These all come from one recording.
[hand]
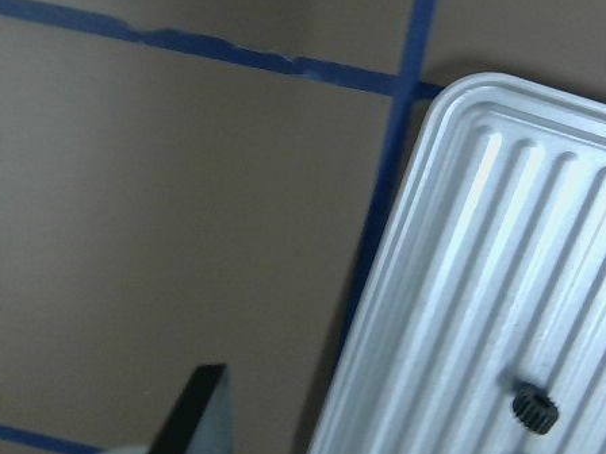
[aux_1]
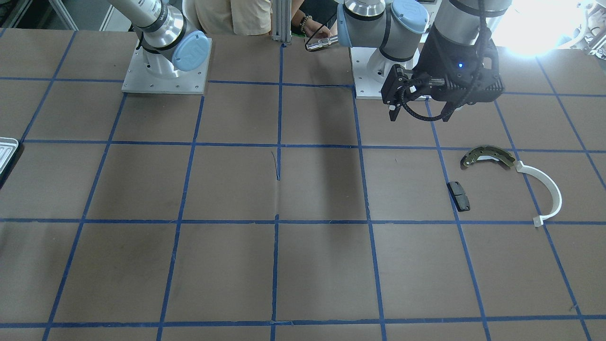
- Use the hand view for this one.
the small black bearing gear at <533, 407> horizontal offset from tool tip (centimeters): 6.6 right
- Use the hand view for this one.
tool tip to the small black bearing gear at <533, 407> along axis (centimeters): 13.3
